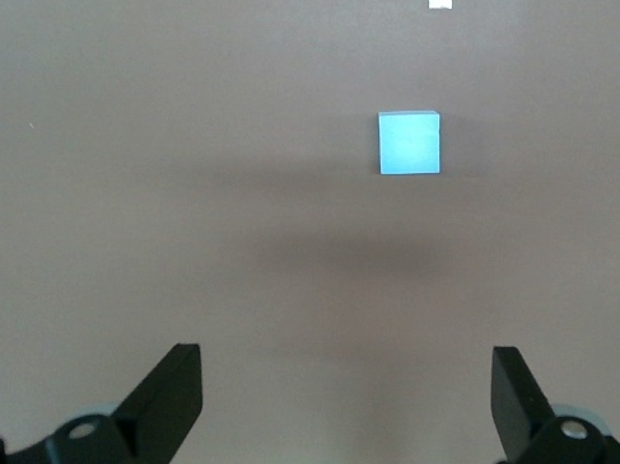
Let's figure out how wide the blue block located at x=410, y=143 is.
6.4 cm
